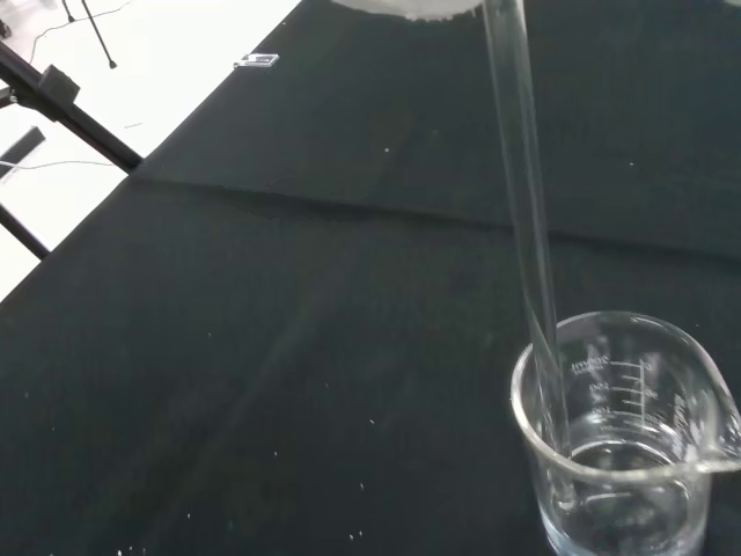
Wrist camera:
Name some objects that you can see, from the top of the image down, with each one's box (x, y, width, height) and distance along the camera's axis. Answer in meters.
black tripod: [0, 42, 142, 216]; 0.588 m
small clear plastic piece: [234, 53, 46, 15]; 0.705 m
clear glass beaker: [512, 312, 228, 244]; 0.288 m

